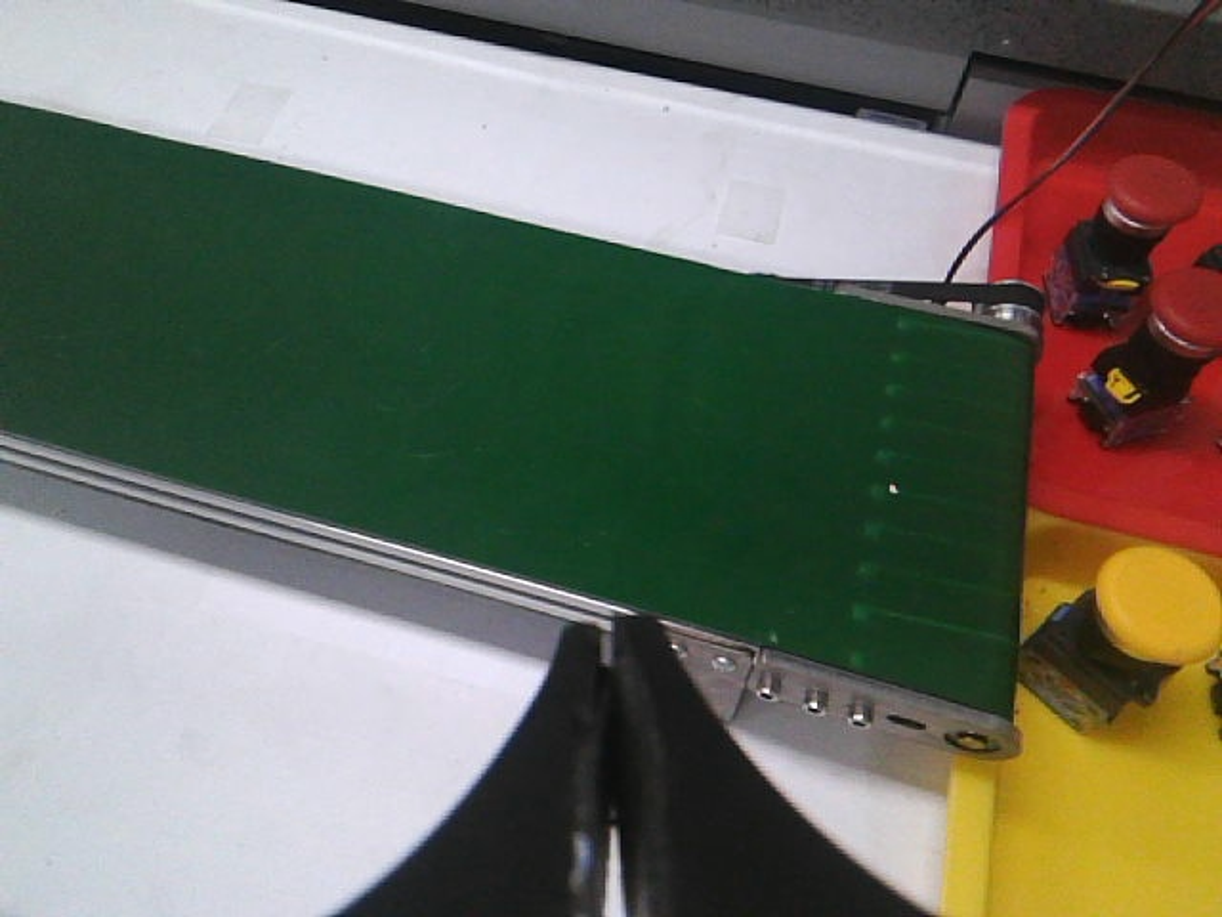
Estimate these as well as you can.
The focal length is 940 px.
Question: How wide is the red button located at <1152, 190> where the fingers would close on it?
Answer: Around 3.6 cm, I'd say.

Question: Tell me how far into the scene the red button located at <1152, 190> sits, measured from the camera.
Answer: The camera is 38.5 cm from the red button located at <1152, 190>.

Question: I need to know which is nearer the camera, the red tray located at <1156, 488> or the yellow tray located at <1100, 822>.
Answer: That's the yellow tray.

